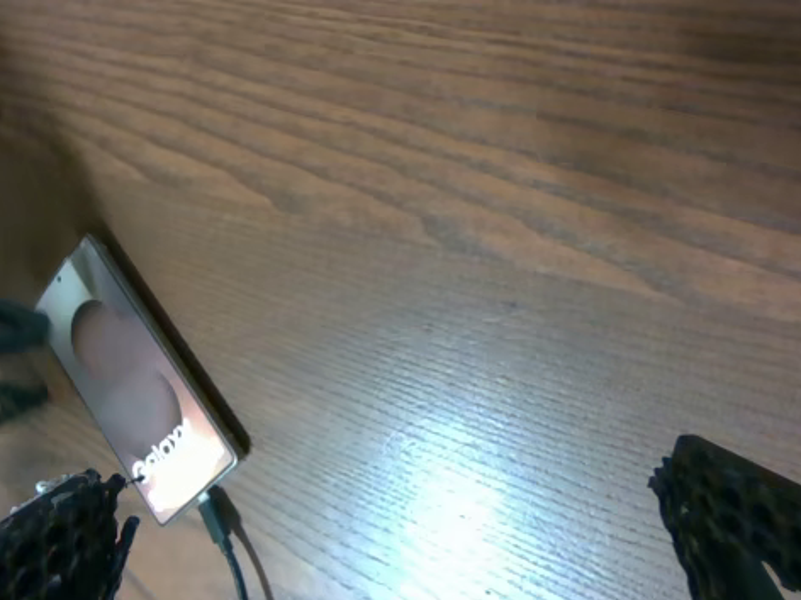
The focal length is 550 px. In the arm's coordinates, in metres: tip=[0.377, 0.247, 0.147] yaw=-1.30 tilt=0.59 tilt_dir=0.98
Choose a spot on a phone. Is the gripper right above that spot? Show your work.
Phone: pixel (148, 404)
Where the gripper would land: (512, 387)
Error right in the image ≈ -0.198 m
Error up in the image ≈ -0.022 m
Image right, in the arm's axes = (cos(yaw), sin(yaw)) = (cos(-1.30), sin(-1.30)) = (0.267, -0.964)
Image up, in the arm's axes = (-sin(yaw), cos(yaw)) = (0.964, 0.267)
Move = error right × image right + error up × image up = -0.198 × (0.267, -0.964) + (-0.022) × (0.964, 0.267) = (-0.074, 0.185) m
Goal = tip + move = (0.377, 0.247) + (-0.074, 0.185) = (0.303, 0.432) m
Length of the move = √((-0.074)² + 0.185²) = 0.199 m
Lined up (within 0.02 m)? 0.199 ≥ 0.02, so no
